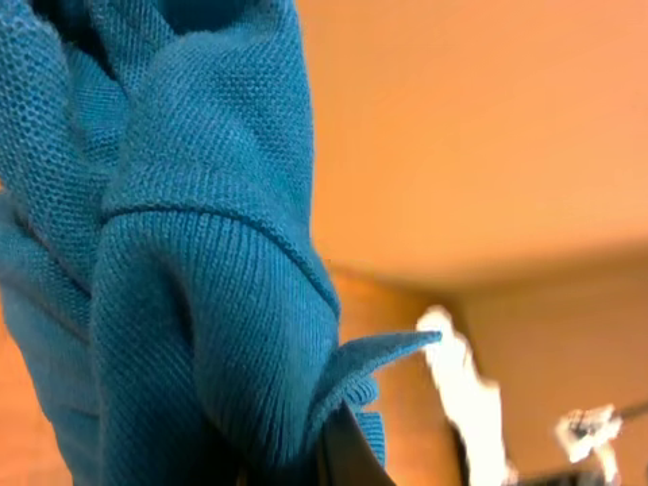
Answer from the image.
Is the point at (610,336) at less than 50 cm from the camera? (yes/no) no
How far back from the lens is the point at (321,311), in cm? 9.0
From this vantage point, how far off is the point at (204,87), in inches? 3.1
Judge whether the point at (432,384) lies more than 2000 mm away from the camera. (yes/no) no
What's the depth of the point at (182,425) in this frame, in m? 0.074
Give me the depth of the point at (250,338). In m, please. 0.072
